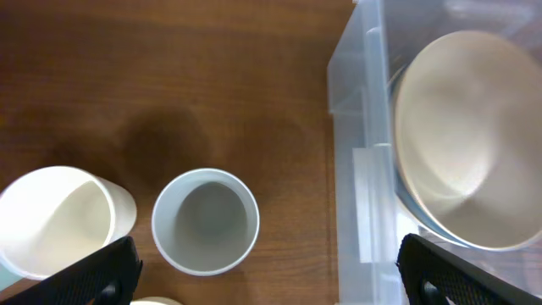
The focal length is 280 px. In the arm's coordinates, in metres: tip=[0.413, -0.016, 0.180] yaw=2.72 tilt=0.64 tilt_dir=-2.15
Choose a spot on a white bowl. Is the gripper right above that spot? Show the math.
White bowl: at (469, 104)
Spot straight below the gripper: (251, 224)
Gap right in the image ≈ 0.248 m
Gap up in the image ≈ 0.127 m
Image right, in the arm's axes = (cos(yaw), sin(yaw)) = (cos(2.72), sin(2.72)) = (-0.912, 0.409)
Image up, in the arm's axes = (-sin(yaw), cos(yaw)) = (-0.409, -0.912)
Move = gap right · image right + gap up · image up = 0.248 · (-0.912, 0.409) + 0.127 · (-0.409, -0.912) = (-0.278, -0.014) m
Target = tip + move = (0.413, -0.016) + (-0.278, -0.014) = (0.135, -0.030) m
Distance to move = √((-0.278)² + (-0.014)²) = 0.278 m
Lined up (within 0.02 m)? 0.278 ≥ 0.02, so no
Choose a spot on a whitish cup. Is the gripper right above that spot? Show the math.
Whitish cup: at (69, 211)
Spot straight below the gripper: (251, 224)
Gap right in the image ≈ -0.164 m
Gap up in the image ≈ 0.006 m
Image right, in the arm's axes = (cos(yaw), sin(yaw)) = (cos(2.72), sin(2.72)) = (-0.912, 0.409)
Image up, in the arm's axes = (-sin(yaw), cos(yaw)) = (-0.409, -0.912)
Move = gap right · image right + gap up · image up = -0.164 · (-0.912, 0.409) + 0.006 · (-0.409, -0.912) = (0.147, -0.073) m
Target = tip + move = (0.413, -0.016) + (0.147, -0.073) = (0.560, -0.089) m
Distance to move = √(0.147² + (-0.073)²) = 0.164 m
Lined up (within 0.02 m)? 0.164 ≥ 0.02, so no
